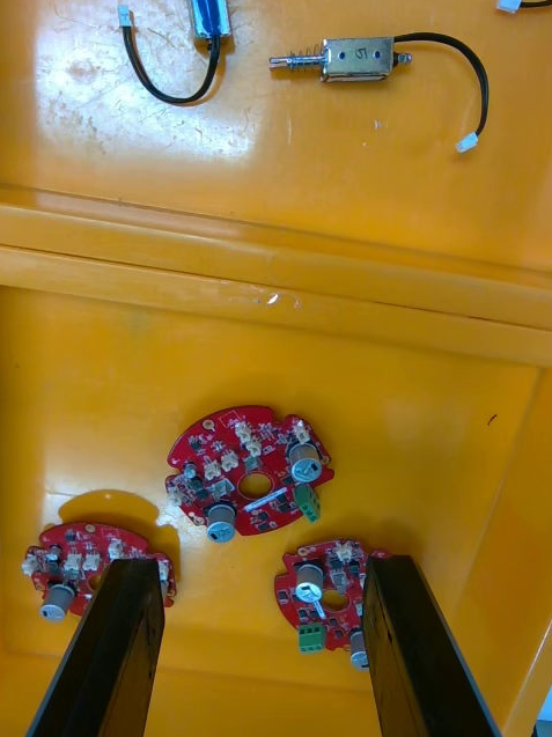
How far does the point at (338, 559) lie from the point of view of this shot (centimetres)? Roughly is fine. About 28 centimetres.
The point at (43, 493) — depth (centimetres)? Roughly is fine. Around 27 centimetres.
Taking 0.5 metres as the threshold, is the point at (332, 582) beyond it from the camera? No.
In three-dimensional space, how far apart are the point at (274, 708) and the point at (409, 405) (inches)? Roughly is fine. Just about 9 inches.
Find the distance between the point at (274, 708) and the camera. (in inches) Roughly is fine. Maybe 13 inches.
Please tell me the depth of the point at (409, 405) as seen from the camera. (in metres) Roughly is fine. I'd say 0.26 metres.
